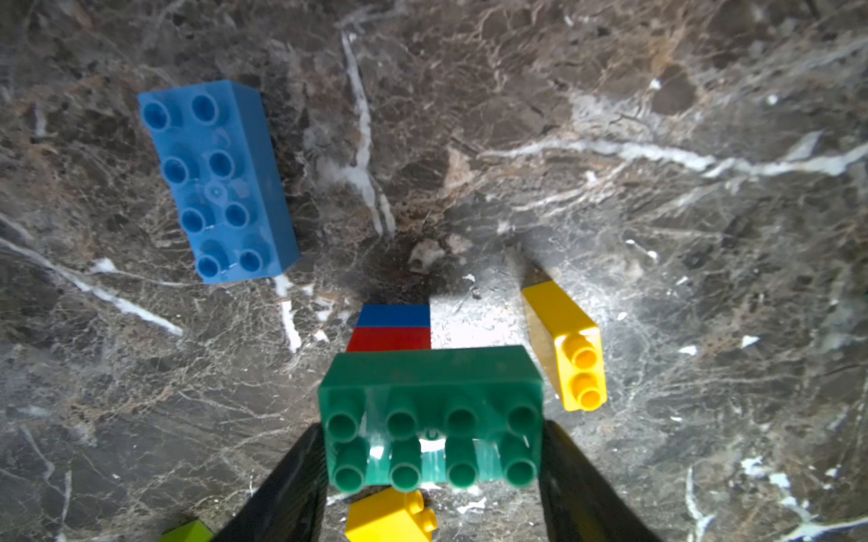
Given the location of the dark green brick at pixel <429, 414>, what camera-frame translation (left/right, up/down, forward/back) would bring the yellow brick at pixel <565, 332> to it?
A. 4.7cm to the left, 1.6cm down and 2.2cm back
B. 4.7cm to the right, 1.6cm down and 2.2cm back
A
The blue brick at pixel <206, 125> doesn't move. Which way, right or left, does the dark green brick at pixel <429, 414> need to travel in the image to reach it?
A. right
B. left
B
Compared to the blue brick at pixel <206, 125>, which way vertically is the yellow brick at pixel <565, 332> in the image, down or up?
A. up
B. down
B
